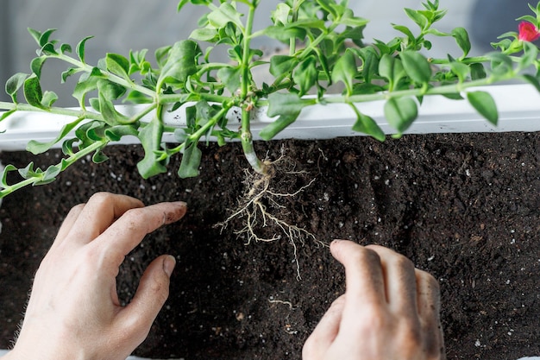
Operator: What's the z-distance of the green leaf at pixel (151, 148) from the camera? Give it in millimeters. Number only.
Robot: 582
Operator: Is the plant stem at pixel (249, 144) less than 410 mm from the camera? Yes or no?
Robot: no
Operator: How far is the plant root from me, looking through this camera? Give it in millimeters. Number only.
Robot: 698
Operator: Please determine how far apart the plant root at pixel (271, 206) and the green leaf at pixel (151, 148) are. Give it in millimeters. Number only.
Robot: 153
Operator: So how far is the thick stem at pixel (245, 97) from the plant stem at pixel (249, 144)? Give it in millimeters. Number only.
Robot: 35
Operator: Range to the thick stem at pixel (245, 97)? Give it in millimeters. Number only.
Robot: 586
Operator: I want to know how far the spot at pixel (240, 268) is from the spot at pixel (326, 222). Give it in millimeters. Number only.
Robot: 92
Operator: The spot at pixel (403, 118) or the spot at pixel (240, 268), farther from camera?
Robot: spot at pixel (240, 268)
